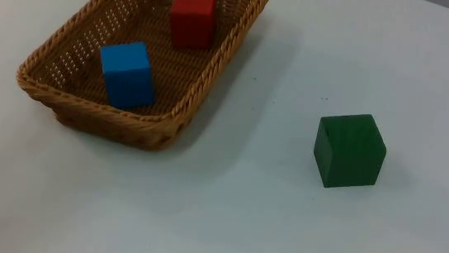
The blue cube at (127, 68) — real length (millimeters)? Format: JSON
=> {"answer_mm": 68}
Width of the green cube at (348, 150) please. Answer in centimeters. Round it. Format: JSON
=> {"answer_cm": 7}
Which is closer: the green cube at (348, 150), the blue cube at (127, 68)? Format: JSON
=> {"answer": "green cube"}
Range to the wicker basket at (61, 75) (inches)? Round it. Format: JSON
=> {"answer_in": 23}
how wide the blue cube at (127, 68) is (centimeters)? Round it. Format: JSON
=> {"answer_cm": 5}
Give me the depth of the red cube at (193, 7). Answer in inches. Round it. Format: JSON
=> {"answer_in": 24}
